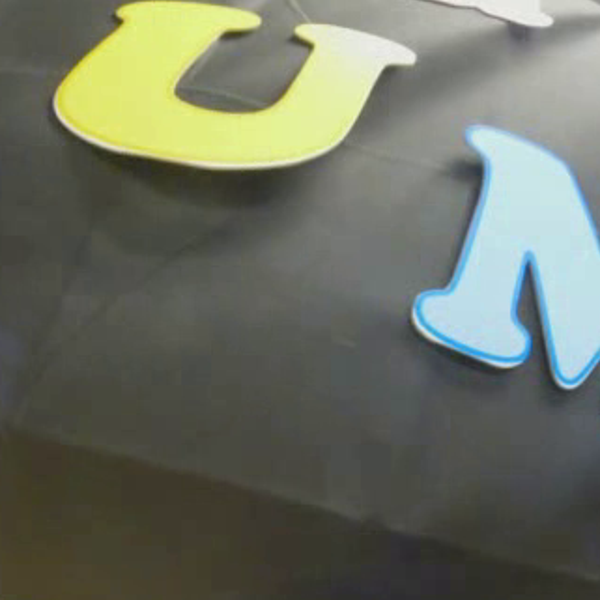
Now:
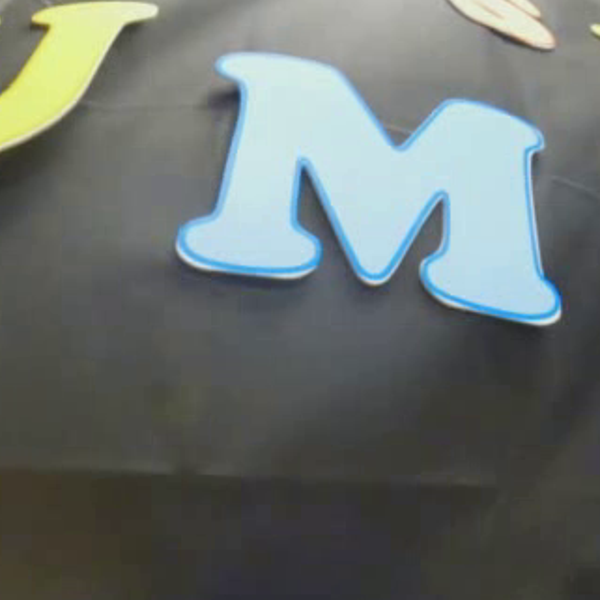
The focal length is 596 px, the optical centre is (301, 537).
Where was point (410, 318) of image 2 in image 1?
[585, 424]
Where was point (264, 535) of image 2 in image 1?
[419, 589]
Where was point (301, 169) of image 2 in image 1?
[527, 261]
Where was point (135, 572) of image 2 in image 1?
[298, 599]
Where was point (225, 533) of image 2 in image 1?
[387, 580]
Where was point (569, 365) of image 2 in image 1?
out of view
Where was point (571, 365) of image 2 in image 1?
out of view
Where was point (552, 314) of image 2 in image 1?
out of view
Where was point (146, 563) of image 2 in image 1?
[311, 593]
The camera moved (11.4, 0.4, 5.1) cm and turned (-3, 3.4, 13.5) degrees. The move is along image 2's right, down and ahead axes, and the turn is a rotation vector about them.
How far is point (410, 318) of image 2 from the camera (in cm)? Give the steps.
Match in image 1: (585, 424)
Lens distortion: too large to triangulate
Depth ≈ 49.5 cm
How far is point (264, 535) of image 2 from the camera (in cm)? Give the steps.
Match in image 1: (419, 589)
Lens distortion: too large to triangulate
Depth ≈ 49.5 cm
